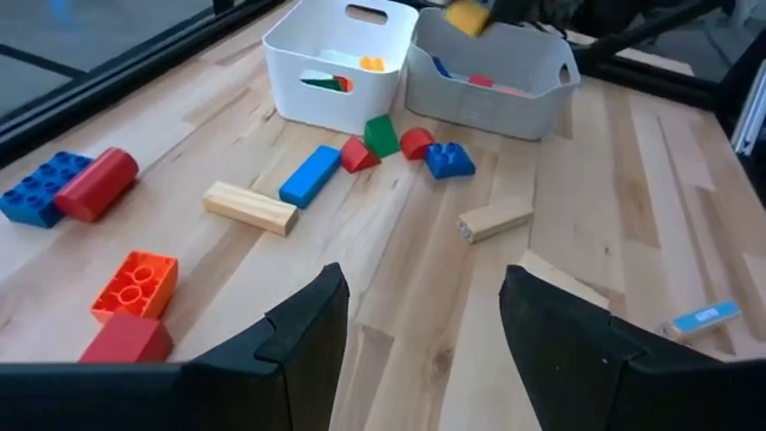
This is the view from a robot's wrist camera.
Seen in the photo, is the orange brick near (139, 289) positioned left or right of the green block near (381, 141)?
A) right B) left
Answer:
B
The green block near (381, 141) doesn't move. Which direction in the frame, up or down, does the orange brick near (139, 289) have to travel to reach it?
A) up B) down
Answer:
A
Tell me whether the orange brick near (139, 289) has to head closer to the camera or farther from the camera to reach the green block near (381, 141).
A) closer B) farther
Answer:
B
